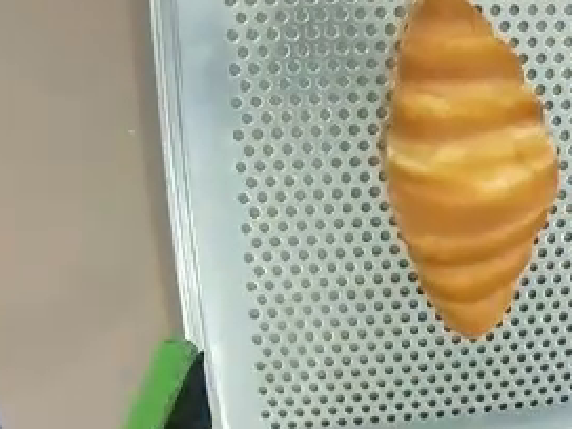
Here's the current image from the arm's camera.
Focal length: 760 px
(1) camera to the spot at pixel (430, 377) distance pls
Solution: 358 mm
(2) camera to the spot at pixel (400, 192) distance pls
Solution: 291 mm
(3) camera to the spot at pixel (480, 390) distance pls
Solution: 360 mm
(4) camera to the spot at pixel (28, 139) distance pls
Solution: 322 mm
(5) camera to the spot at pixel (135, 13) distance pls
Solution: 303 mm
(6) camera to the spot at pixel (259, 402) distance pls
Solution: 364 mm
